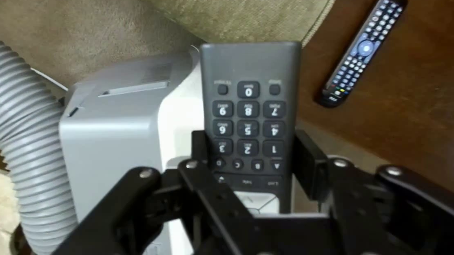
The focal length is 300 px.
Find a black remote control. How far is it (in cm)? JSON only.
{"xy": [247, 124], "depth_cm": 15.2}
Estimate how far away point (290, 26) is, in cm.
40.1
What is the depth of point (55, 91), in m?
1.062
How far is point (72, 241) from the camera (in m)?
0.084
